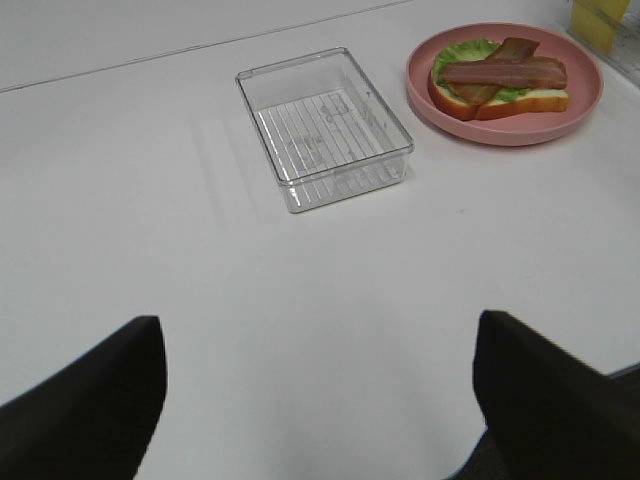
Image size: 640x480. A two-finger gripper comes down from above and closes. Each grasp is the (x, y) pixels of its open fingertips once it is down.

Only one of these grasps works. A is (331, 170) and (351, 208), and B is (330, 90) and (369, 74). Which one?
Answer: A

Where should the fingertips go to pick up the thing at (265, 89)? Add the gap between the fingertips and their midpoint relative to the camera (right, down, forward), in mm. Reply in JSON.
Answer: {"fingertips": [[362, 138], [409, 128]], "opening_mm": 52, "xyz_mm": [71, -89, 515]}

